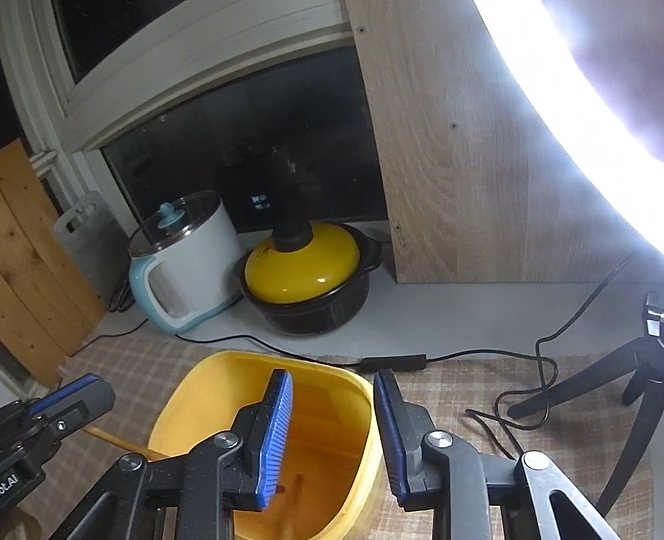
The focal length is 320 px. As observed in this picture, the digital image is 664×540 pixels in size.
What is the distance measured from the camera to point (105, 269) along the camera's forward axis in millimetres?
600

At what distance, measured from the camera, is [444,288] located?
0.41 m

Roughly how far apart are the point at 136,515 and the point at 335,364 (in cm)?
31.8

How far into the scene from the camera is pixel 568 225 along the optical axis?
0.32 metres

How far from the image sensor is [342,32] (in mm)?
314

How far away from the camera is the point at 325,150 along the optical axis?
480 mm

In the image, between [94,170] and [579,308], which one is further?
[94,170]

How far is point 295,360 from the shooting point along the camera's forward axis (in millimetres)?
200

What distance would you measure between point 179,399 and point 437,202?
32.9 cm

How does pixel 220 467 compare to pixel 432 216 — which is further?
pixel 432 216

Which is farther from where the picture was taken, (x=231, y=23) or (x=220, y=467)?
(x=231, y=23)

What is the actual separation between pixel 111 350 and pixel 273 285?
375 millimetres

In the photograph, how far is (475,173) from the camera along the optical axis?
1.070 feet

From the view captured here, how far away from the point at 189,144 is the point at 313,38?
0.31m

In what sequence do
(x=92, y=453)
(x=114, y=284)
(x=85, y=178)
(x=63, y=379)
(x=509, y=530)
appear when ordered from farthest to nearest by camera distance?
(x=114, y=284)
(x=85, y=178)
(x=63, y=379)
(x=92, y=453)
(x=509, y=530)

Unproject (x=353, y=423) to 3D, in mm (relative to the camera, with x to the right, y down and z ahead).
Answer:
(16, 111, 216)

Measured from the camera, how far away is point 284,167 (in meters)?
0.52

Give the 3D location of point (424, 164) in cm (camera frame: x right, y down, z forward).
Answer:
(10.3, -11.9, 34.0)

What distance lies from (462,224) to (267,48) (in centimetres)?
33.1

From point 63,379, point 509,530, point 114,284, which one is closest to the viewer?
point 509,530

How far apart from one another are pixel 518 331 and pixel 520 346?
23 millimetres

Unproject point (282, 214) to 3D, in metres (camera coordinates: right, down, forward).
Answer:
(-0.090, -0.102, 0.580)

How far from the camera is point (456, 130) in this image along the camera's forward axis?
30.8 cm
